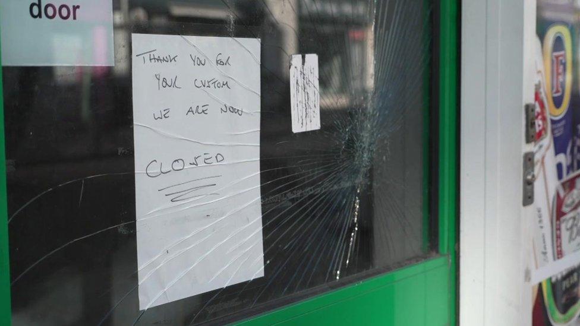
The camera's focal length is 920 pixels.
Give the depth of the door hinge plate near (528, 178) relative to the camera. ~120.8 cm
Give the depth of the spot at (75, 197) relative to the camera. ~93.0 cm
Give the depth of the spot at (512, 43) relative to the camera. ~118.9 cm
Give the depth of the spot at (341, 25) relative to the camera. ~113.4 cm
